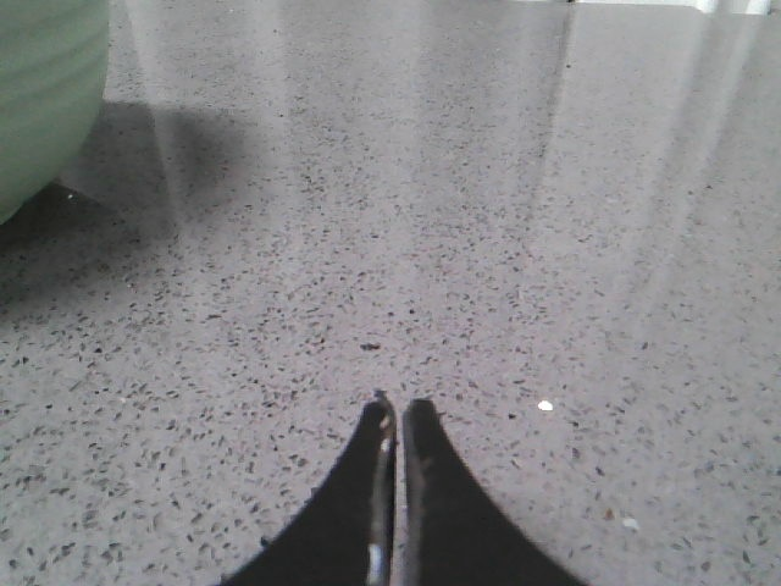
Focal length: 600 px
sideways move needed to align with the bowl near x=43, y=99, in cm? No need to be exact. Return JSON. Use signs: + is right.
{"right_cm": -11}
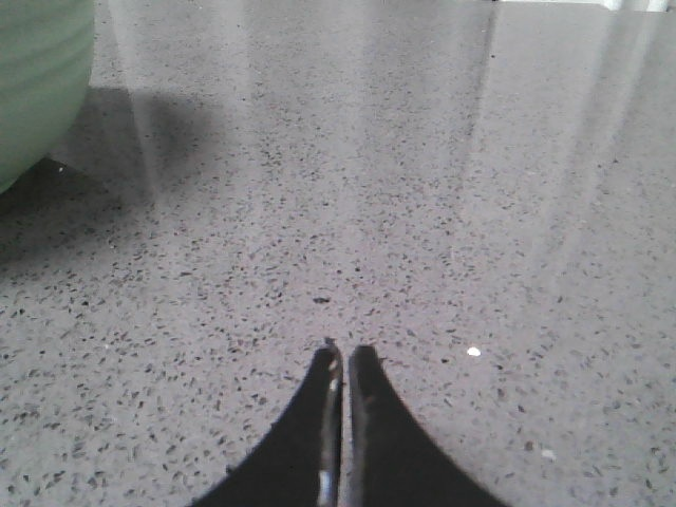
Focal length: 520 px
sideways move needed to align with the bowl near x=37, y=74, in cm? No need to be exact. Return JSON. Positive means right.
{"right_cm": -11}
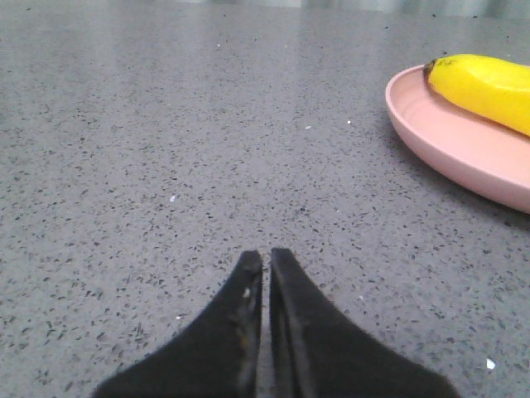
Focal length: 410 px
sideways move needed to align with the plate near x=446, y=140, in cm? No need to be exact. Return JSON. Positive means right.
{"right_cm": 13}
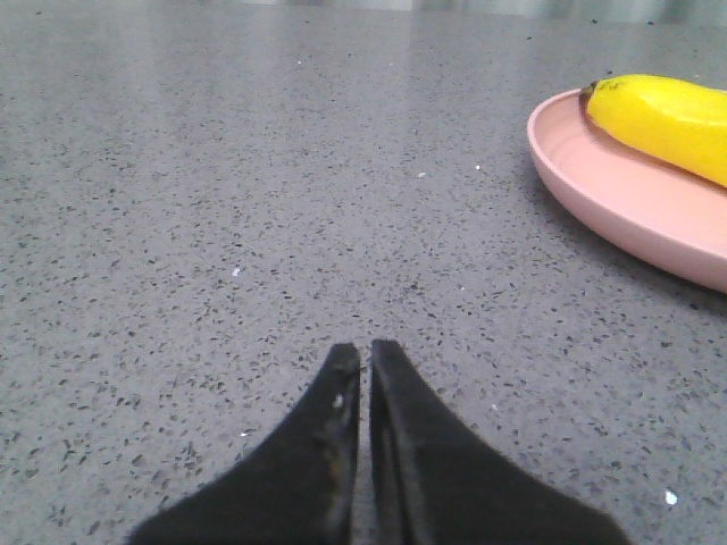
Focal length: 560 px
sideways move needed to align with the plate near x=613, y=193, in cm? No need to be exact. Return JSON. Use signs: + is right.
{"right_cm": 13}
